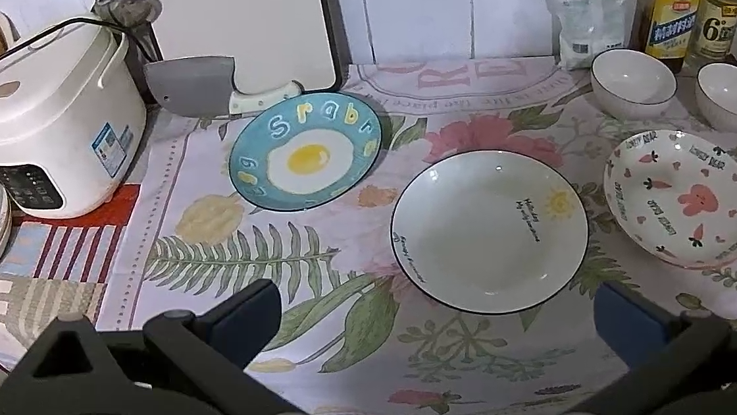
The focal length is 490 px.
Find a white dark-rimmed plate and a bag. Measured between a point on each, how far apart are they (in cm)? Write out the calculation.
White dark-rimmed plate: at (489, 230), depth ~ 50.4 cm
Bag: at (585, 20), depth ~ 63.8 cm
Gap in the image plane ~ 31.1 cm
Depth gap = 63.8 - 50.4 = 13.4 cm
Straight-line distance = sqrt(gap in the image plane**2 + depth gap**2) = sqrt(31.1**2 + 13.4**2) = 33.9 cm
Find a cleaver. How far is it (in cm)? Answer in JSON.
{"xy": [189, 85], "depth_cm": 66.2}
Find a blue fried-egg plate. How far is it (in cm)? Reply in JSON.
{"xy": [305, 157], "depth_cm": 60.9}
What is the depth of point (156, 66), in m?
0.645
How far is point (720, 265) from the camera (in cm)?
43.9
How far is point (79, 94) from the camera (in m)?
0.489
